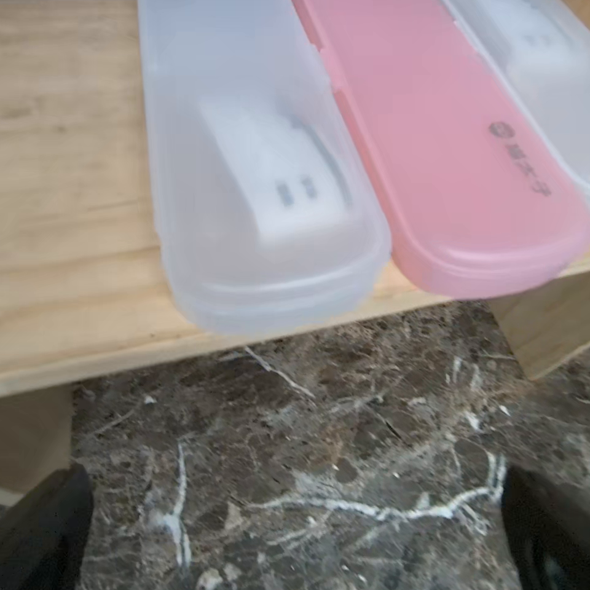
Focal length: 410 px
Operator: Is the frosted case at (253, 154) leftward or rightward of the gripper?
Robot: left
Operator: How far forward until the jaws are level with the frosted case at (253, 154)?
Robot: 8.2 centimeters
